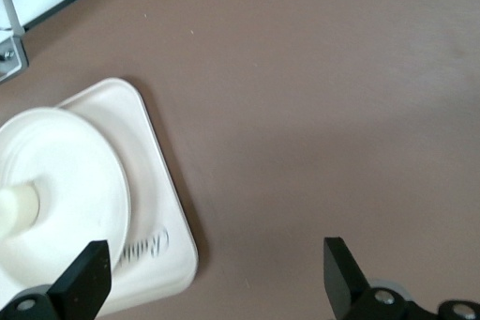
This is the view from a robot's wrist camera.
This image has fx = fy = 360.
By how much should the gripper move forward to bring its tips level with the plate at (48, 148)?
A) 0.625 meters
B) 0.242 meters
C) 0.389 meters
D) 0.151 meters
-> B) 0.242 meters
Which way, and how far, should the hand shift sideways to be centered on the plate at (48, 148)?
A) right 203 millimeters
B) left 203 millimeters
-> B) left 203 millimeters
